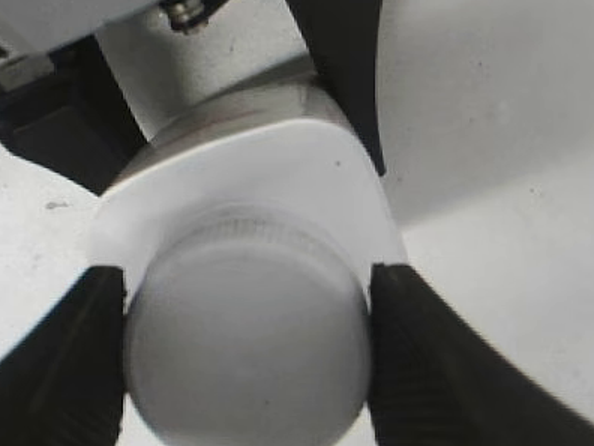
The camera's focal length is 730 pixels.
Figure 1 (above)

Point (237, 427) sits 109mm from the camera.
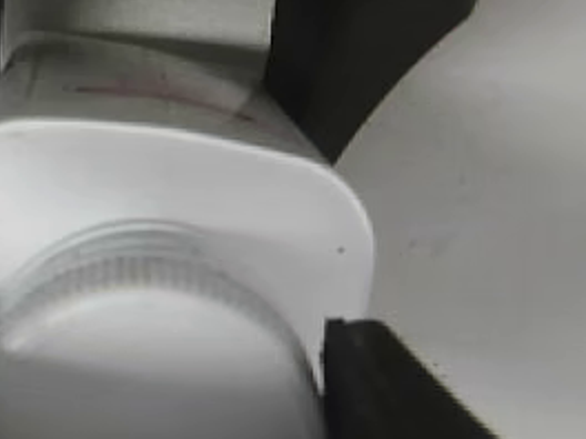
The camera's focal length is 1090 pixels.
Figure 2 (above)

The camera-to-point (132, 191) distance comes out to 133mm.
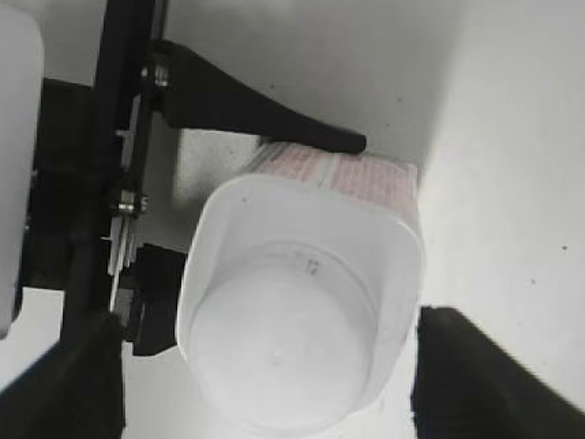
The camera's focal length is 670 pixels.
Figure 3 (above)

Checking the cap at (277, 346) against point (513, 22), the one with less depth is the cap at (277, 346).
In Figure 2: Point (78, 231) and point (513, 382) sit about 147mm from each other.
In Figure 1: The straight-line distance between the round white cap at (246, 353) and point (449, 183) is 141mm.
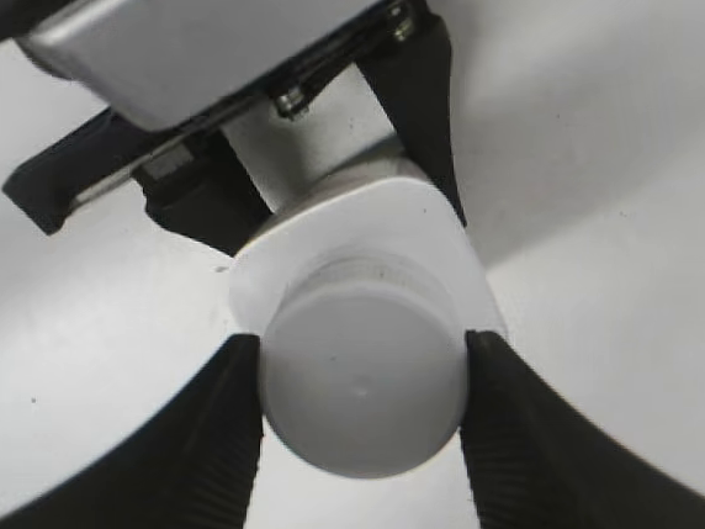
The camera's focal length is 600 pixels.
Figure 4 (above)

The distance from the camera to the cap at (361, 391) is 108mm.
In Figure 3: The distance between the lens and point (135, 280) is 223mm.
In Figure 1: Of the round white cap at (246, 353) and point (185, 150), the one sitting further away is point (185, 150).
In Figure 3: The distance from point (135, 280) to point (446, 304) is 119mm.
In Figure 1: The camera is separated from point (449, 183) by 232mm.
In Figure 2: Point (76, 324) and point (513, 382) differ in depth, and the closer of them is point (76, 324).
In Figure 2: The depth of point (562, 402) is 255mm.
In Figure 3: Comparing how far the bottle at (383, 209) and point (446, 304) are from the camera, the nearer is the bottle at (383, 209).
